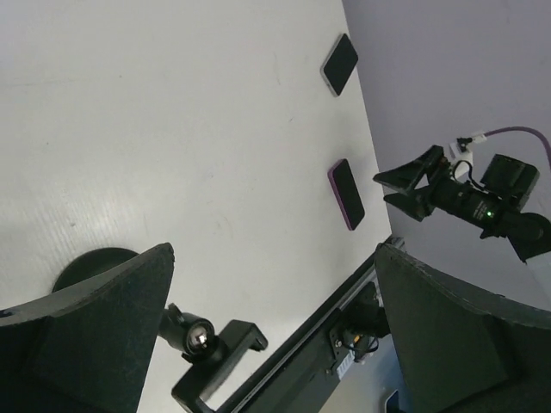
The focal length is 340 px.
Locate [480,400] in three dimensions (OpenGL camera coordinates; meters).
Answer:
(0.045, -0.042, -0.074)

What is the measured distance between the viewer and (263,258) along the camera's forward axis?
1.764 ft

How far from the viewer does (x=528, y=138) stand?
0.664m

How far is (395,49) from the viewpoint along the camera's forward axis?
75.9cm

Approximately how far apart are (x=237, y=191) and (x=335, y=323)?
13.57 inches

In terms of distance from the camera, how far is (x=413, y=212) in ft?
2.160

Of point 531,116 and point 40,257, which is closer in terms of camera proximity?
point 40,257

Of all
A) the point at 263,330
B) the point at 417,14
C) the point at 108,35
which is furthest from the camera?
the point at 417,14

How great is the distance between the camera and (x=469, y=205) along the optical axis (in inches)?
21.98

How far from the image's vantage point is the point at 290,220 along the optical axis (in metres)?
0.588

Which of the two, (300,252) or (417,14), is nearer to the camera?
(300,252)

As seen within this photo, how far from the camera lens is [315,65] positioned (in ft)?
2.158

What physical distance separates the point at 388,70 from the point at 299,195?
0.413 meters

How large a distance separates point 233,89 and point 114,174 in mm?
225

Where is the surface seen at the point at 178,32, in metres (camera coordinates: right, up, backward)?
(-0.129, 0.235, -0.438)

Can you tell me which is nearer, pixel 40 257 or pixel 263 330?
pixel 40 257

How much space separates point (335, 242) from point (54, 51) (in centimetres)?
53.7

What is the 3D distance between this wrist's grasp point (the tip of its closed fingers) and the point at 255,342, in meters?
0.138

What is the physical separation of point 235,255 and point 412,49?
0.605m

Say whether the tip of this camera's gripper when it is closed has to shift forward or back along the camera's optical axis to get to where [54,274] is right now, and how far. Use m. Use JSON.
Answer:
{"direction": "forward", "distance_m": 0.179}

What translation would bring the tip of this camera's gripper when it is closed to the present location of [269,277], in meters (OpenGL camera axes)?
(-0.011, -0.088, -0.395)

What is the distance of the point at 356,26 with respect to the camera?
79.2 centimetres

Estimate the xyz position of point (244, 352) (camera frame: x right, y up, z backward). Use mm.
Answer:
(-25, -105, -251)

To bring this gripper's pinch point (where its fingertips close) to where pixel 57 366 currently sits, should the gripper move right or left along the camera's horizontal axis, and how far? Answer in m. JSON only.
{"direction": "left", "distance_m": 0.045}

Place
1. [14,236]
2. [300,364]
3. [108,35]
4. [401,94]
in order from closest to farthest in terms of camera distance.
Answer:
[14,236]
[108,35]
[300,364]
[401,94]

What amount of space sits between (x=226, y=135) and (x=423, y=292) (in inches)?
16.96

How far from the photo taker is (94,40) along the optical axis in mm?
362
